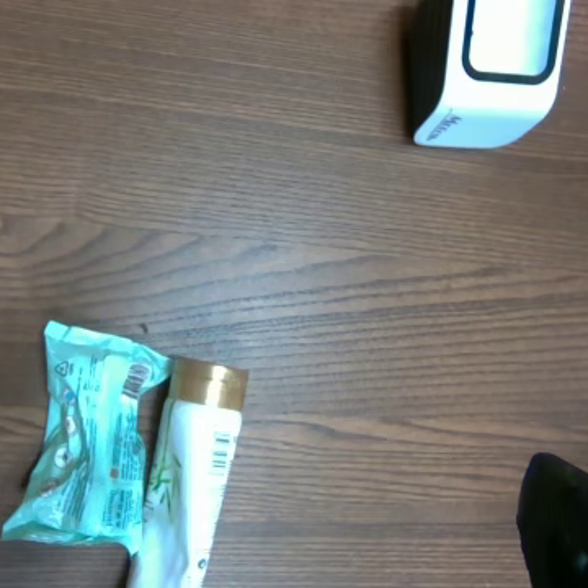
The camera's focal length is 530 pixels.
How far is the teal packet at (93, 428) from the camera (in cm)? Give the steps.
Actual span ≈ 12.5 cm
Opposite edges: (69, 545), (113, 336)
Span in the image = √((113 − 69)² + (545 − 336)²) = 214 px
Depth = focal length × actual span / span in the image = 530 × 12.5 / 214 = 31.0 cm
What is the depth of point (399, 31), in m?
0.422
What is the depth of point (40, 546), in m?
0.326
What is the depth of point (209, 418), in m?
0.310
